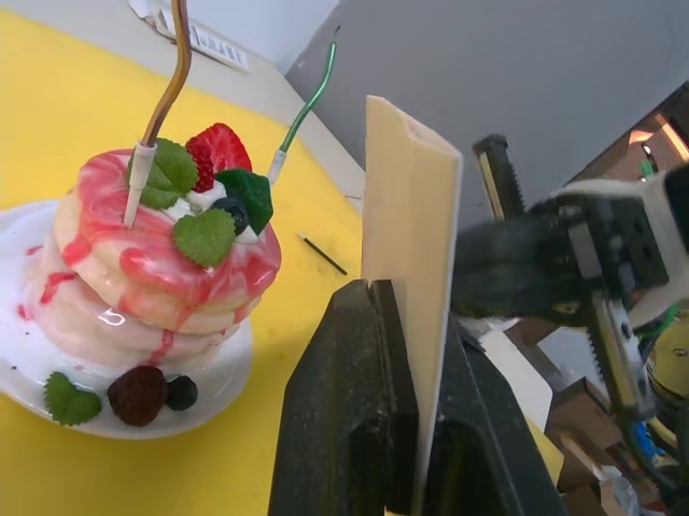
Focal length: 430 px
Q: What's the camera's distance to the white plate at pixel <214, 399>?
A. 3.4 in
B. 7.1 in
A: B. 7.1 in
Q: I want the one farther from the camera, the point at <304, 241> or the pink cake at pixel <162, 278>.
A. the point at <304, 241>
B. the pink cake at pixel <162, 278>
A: A. the point at <304, 241>
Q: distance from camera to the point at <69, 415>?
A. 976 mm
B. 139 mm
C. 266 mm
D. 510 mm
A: B. 139 mm
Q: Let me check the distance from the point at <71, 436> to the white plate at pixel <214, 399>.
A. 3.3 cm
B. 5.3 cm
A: B. 5.3 cm
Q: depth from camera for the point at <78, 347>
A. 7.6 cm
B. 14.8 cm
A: B. 14.8 cm
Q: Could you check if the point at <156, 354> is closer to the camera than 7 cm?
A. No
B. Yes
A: A. No
